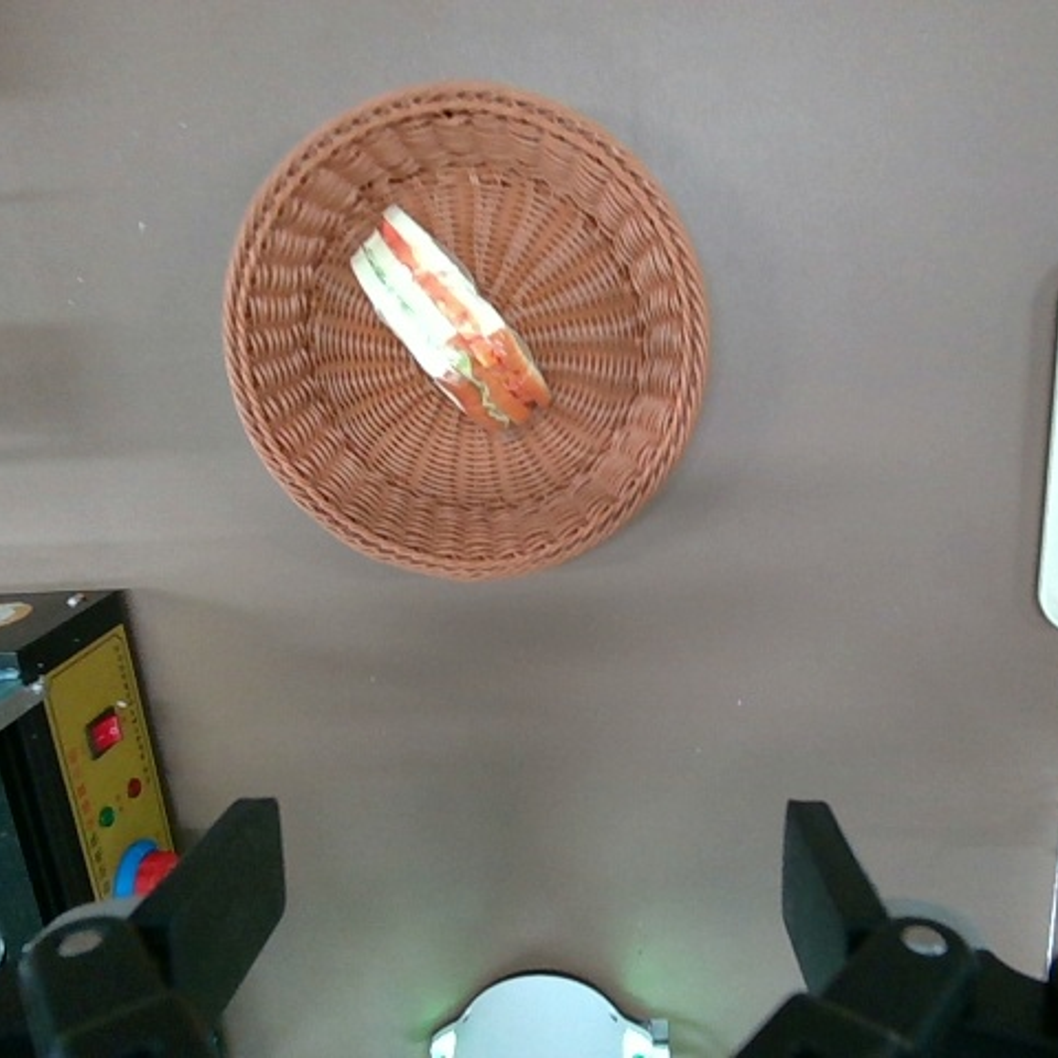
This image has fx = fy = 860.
The black box located at [80, 750] remains still. In the picture, must the basket located at [620, 417] travel down or up to get to it?
=> Down.
The sandwich located at [448, 316] is the goal: which vertical direction on screen gets the black box located at [80, 750] there?
=> Up.
Does the basket located at [620, 417] have a width above 100 millimeters? (Y/N)
=> Y.
Horizontal position check: is the black box located at [80, 750] right or left of the basket located at [620, 417] in the image?
=> Left.
Horizontal direction for moving the sandwich located at [448, 316] to the basket located at [620, 417]? (left/right)
=> Right.
